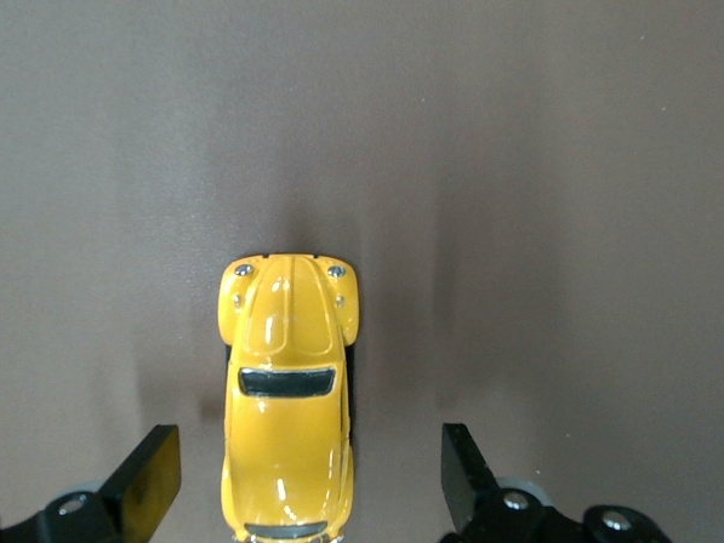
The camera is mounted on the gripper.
**From where this photo was taken, how far away is the tiny beetle-shaped toy car at (288,404)?**
About 5.8 inches.

